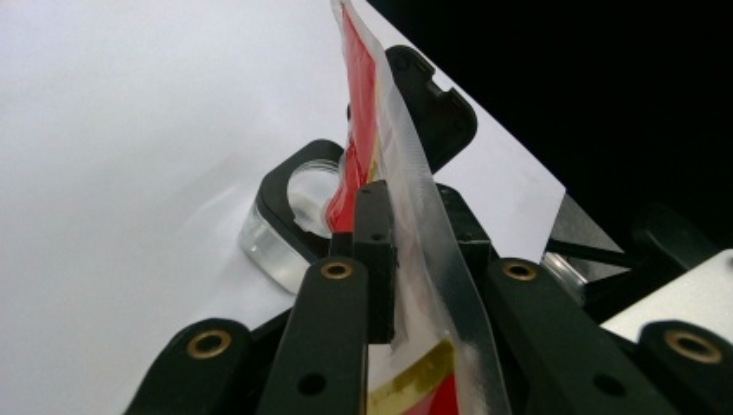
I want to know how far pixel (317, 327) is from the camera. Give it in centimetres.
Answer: I'd say 6.0cm.
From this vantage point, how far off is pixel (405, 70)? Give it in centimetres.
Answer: Somewhere near 21.6cm.
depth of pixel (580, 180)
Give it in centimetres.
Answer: That's 113.0cm.
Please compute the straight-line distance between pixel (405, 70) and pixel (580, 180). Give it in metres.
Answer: Around 1.107m, point to point.
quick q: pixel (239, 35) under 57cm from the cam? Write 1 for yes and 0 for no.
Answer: 1
